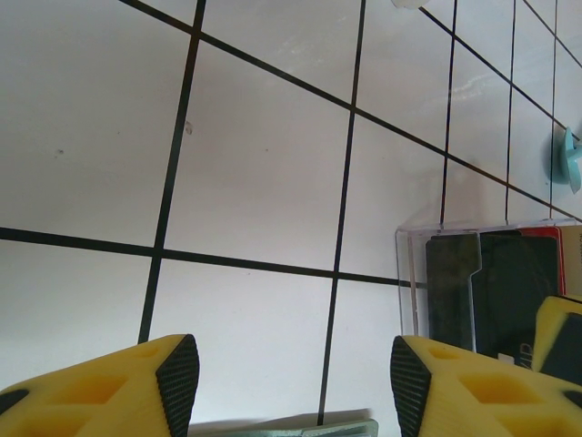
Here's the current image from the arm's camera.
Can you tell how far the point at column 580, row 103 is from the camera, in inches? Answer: 17.7 in
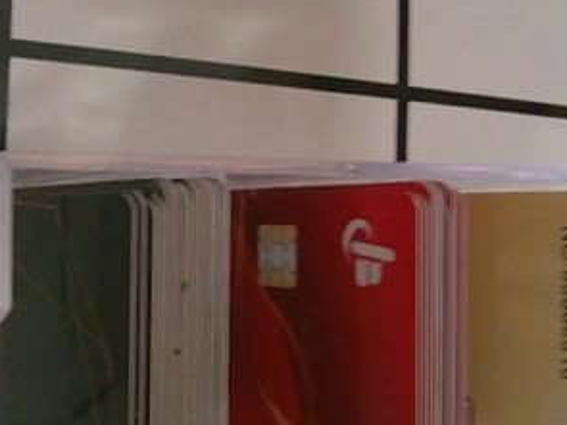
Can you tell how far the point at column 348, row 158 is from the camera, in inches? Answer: 7.5 in
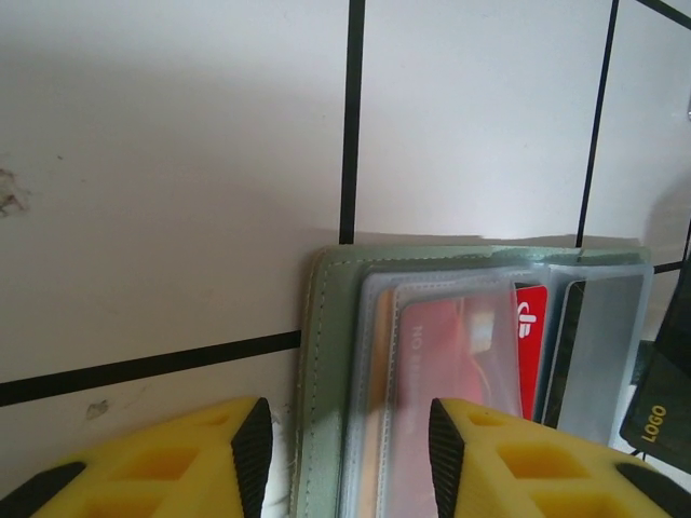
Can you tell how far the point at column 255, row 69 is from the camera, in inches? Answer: 3.1 in
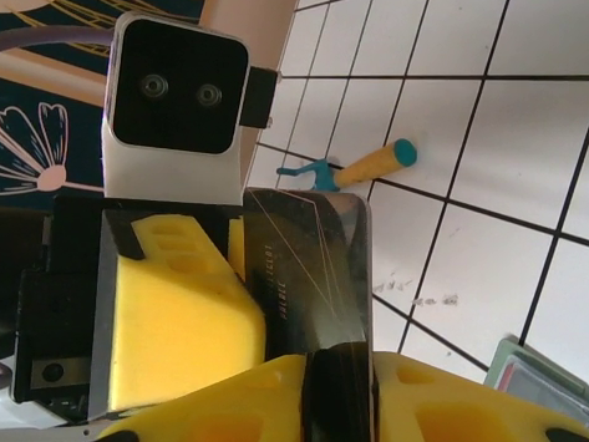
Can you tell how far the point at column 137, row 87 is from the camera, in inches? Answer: 6.4 in
